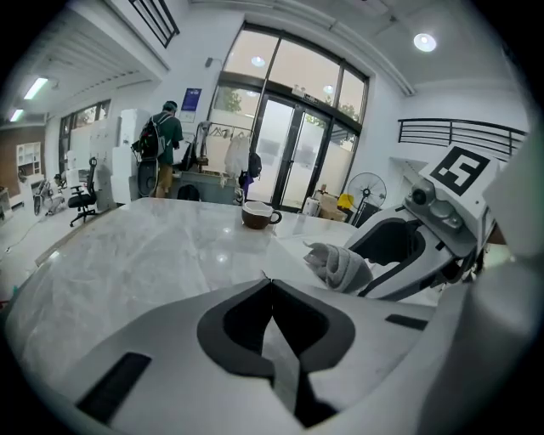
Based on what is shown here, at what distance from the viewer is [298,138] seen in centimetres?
249.5

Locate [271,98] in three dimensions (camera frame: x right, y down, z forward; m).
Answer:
(0.000, -2.408, 2.046)

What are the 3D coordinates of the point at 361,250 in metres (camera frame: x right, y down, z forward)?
(0.110, 0.039, 0.137)

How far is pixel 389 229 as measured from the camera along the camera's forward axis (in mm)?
120

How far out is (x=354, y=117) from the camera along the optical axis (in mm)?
2477

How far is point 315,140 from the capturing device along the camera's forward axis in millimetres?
2577

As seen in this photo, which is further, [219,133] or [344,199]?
[344,199]

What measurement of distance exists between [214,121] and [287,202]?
92.75 inches

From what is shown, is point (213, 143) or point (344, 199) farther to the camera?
point (344, 199)

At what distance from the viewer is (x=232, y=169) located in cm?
220.9

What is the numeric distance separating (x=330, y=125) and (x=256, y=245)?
3347 millimetres

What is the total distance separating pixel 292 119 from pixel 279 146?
0.67 metres

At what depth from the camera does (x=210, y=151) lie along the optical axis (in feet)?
7.09

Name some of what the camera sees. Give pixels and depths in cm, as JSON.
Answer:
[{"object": "cloth", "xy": [340, 266], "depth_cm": 11.0}]

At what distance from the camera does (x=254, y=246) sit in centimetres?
32.1

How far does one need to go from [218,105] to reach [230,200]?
1.94 m

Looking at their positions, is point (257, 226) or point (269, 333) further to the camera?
point (257, 226)

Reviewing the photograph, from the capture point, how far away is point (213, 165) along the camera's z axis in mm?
2305
